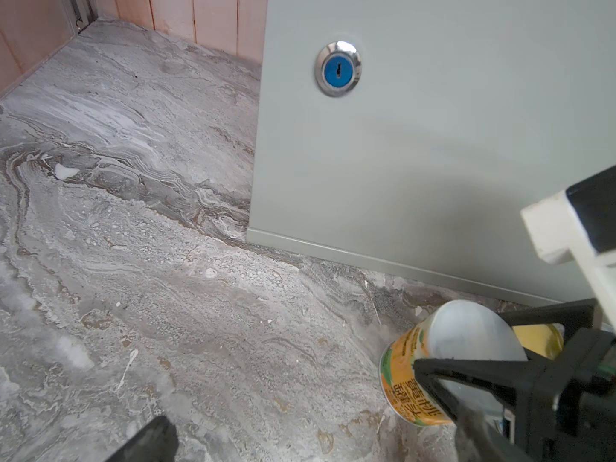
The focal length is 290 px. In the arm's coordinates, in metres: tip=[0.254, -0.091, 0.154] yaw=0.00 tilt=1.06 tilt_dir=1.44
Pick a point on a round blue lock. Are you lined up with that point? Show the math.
Round blue lock: pixel (339, 65)
Where the gripper would land if lowered vertically: (264, 451)
Offset right in the picture ≈ 0.009 m
Offset up in the picture ≈ 0.165 m
Picture right, in the arm's axes = (cos(yaw), sin(yaw)) = (cos(0.00), sin(0.00)) = (1.000, 0.000)
Picture up, in the arm's axes = (-sin(yaw), cos(yaw)) = (0.000, 1.000)
Move = offset right × picture right + offset up × picture up = 0.009 × (1.000, 0.000) + 0.165 × (0.000, 1.000) = (0.009, 0.165) m
Goal = tip + move = (0.254, -0.091) + (0.009, 0.165) = (0.263, 0.074) m
Length of the move = √(0.009² + 0.165²) = 0.165 m
Lined up (within 0.02 m)? 0.165 ≥ 0.02, so no
